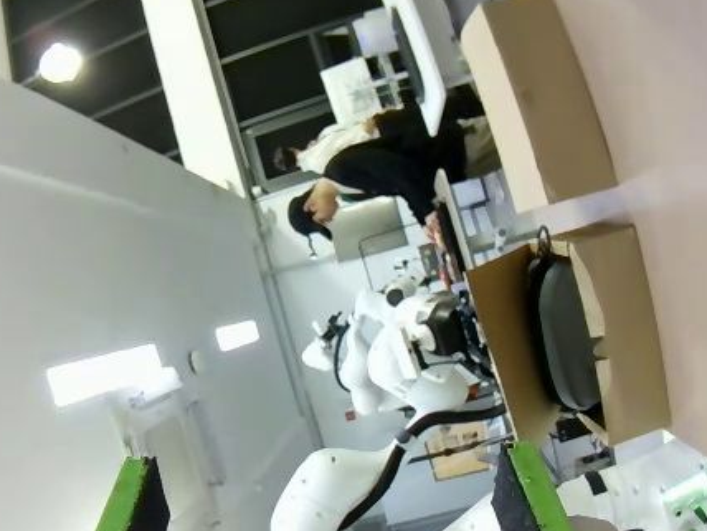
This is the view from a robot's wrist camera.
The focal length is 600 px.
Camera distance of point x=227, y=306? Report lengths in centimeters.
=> Estimated at 464.4 cm.
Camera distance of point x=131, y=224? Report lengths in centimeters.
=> Estimated at 344.1 cm.
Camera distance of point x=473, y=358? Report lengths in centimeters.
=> Estimated at 86.6 cm.
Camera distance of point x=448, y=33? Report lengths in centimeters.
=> Estimated at 177.0 cm.
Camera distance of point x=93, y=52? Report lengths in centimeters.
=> Estimated at 602.8 cm.
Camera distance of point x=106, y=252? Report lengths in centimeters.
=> Estimated at 305.2 cm.
